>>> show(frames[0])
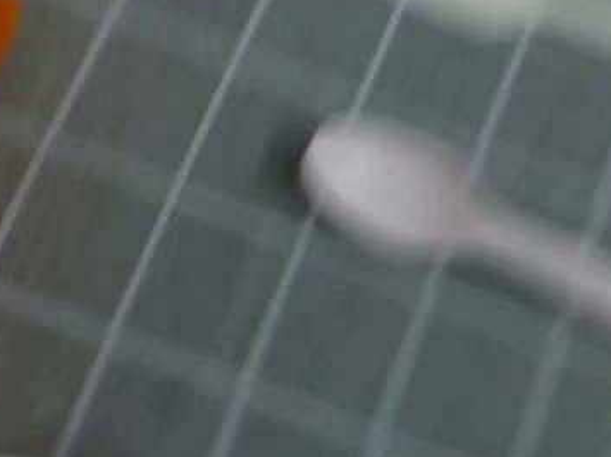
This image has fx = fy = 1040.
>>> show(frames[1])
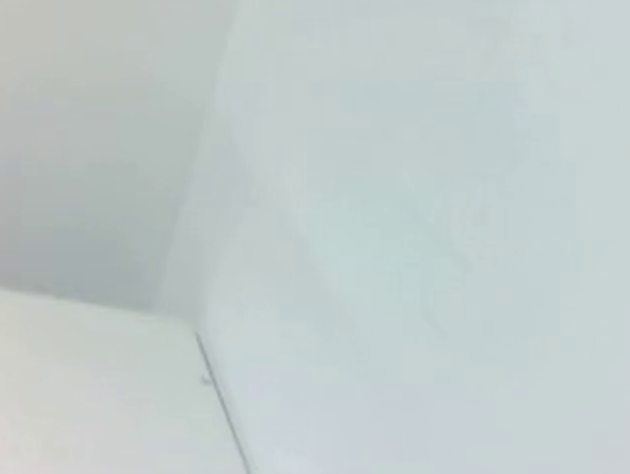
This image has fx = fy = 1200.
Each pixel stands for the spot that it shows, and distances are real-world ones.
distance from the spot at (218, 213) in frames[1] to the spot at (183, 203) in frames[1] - 98 millimeters.
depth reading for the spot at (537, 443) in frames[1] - 560 millimeters.
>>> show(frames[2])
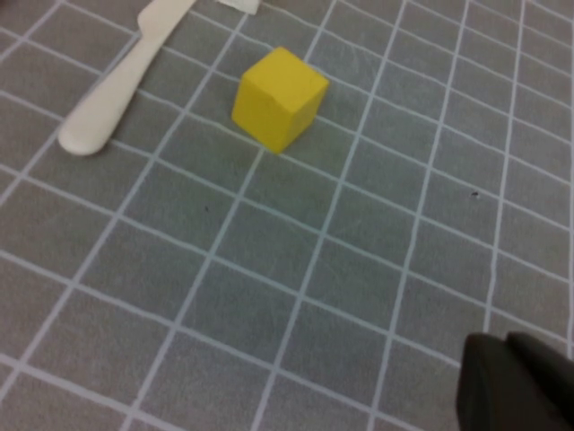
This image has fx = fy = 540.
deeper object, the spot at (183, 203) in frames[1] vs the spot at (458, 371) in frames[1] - The spot at (183, 203) in frames[1].
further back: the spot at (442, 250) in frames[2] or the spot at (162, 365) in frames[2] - The spot at (442, 250) in frames[2].
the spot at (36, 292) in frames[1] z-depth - 1205 millimeters.
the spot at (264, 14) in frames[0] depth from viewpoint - 349 millimeters.
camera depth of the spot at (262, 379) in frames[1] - 938 millimeters.
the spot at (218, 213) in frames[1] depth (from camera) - 1121 millimeters.
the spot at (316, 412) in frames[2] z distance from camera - 241 millimeters.
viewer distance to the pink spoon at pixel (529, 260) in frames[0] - 325 millimeters.
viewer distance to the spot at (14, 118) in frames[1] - 1135 millimeters.
